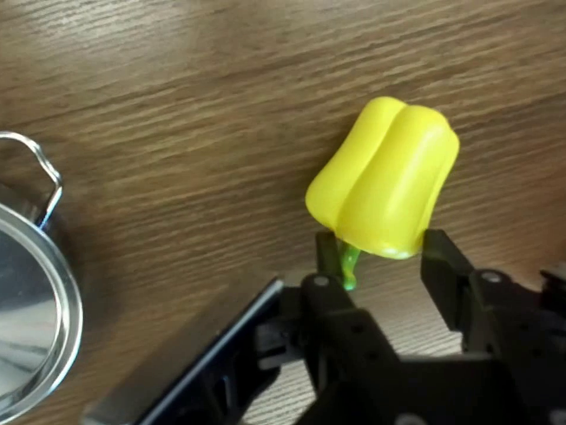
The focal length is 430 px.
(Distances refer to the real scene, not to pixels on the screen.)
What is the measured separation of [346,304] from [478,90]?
0.447 ft

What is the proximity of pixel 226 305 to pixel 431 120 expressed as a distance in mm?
104

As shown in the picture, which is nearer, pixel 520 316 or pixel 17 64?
pixel 520 316

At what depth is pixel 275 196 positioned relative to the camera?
0.654ft

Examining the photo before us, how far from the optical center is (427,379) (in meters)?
0.085

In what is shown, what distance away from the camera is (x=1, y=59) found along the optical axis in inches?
7.01

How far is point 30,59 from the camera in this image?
0.586 feet

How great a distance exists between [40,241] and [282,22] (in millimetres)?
130

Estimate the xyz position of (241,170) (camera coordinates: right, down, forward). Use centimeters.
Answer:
(-1.8, -1.9, 19.5)

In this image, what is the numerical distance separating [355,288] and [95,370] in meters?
0.132

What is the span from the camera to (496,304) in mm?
105

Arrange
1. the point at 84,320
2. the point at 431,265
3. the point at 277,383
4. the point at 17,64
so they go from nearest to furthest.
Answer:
1. the point at 431,265
2. the point at 17,64
3. the point at 84,320
4. the point at 277,383

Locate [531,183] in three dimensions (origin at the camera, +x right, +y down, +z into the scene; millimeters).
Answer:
(123, -14, 206)

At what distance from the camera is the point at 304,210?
20.2 cm

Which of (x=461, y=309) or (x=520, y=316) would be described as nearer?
(x=520, y=316)

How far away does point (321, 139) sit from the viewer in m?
0.194

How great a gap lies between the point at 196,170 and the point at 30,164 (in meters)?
0.067

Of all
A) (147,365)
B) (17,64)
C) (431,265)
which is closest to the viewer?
(147,365)

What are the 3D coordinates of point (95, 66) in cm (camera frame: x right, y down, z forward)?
(-7.5, -5.9, 18.1)

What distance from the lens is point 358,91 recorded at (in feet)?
0.621

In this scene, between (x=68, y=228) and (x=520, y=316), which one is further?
(x=68, y=228)

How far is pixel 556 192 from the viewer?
0.684 ft

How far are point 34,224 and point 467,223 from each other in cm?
19.1
